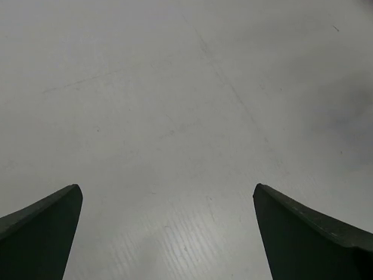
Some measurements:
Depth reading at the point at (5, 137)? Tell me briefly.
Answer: The depth of the point at (5, 137) is 10.0 in.
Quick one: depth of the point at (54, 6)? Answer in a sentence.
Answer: From the viewpoint of this photo, the point at (54, 6) is 12.8 in away.
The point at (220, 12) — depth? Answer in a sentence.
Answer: By my estimate, the point at (220, 12) is 15.7 in from the camera.
